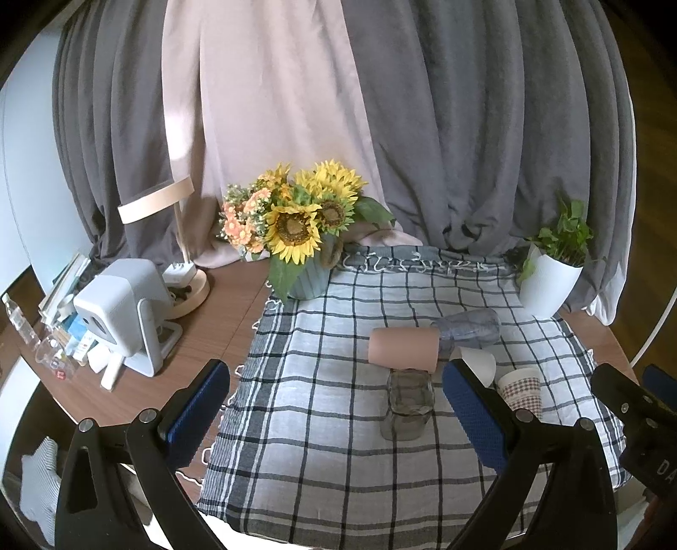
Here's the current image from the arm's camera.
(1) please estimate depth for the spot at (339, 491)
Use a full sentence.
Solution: The range from the camera to the spot at (339, 491) is 24.9 cm.
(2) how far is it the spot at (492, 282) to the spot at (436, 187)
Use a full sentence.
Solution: distance from the spot at (492, 282) to the spot at (436, 187) is roughly 28.2 cm
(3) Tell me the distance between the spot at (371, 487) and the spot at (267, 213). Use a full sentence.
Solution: The Euclidean distance from the spot at (371, 487) to the spot at (267, 213) measures 39.9 cm.
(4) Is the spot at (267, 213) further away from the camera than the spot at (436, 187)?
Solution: No.
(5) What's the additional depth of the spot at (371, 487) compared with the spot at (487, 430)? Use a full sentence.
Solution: Depth-wise, the spot at (371, 487) exceeds the spot at (487, 430) by 18.4 cm.
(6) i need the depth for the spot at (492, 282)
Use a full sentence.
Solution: The spot at (492, 282) appears at a camera distance of 57.5 cm.
